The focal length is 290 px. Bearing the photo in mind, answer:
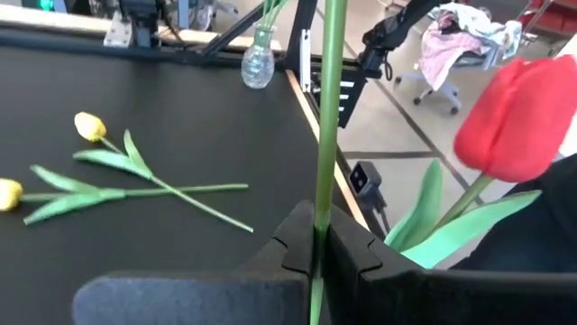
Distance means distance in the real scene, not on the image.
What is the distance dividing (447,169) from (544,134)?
2.200 m

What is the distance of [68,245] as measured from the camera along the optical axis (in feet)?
1.099

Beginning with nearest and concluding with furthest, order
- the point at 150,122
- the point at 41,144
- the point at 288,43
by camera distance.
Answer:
1. the point at 41,144
2. the point at 150,122
3. the point at 288,43

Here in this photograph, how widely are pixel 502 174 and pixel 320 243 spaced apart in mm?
74

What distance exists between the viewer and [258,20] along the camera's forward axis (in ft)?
2.199

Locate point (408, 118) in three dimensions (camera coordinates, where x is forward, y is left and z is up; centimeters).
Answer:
(245.8, -100.0, 39.0)

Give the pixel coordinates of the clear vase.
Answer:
(257, 65)

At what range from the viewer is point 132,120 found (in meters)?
0.506

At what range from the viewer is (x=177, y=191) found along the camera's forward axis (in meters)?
0.417

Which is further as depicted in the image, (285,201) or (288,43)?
(288,43)

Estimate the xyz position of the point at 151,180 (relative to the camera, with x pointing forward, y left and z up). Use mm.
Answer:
(424, 202, -22)

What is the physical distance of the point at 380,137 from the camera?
2.159 m

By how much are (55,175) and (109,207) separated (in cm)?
8.1

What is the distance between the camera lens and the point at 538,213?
63.9cm

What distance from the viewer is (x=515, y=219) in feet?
2.272

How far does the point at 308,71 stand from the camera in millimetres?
720

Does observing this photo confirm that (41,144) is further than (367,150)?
No

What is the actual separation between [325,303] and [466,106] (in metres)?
3.044

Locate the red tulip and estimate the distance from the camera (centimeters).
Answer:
[515,116], 9.8 centimeters
